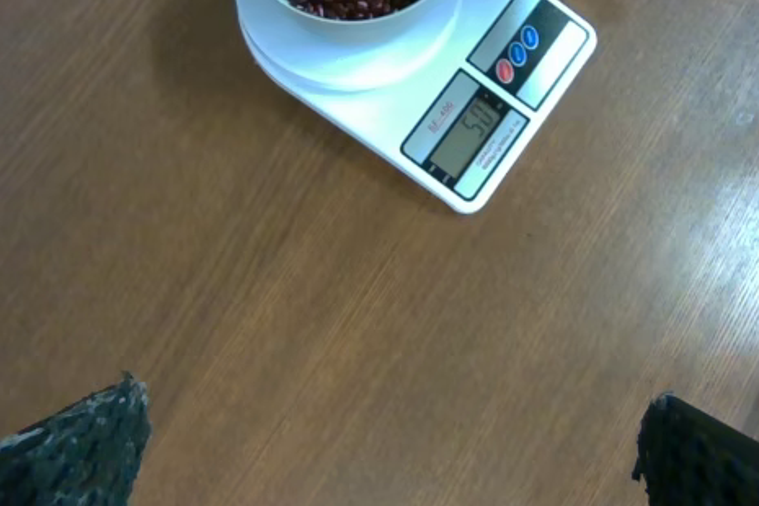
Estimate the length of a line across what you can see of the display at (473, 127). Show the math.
Actual size ≈ 5.2 cm
Edge pixels: (443, 168), (491, 104)
Apparent size = √((491 − 443)² + (168 − 104)²) = 80 px
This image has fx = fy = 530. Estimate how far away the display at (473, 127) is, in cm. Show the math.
Depth = focal length × actual size / apparent size = 530 × 5.2 / 80 = 34.5 cm
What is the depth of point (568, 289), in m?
0.329
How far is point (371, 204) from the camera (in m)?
0.341
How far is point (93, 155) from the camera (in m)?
0.349
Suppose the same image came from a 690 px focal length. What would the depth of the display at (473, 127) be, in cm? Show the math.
Depth = focal length × actual size / apparent size = 690 × 5.2 / 80 = 44.9 cm
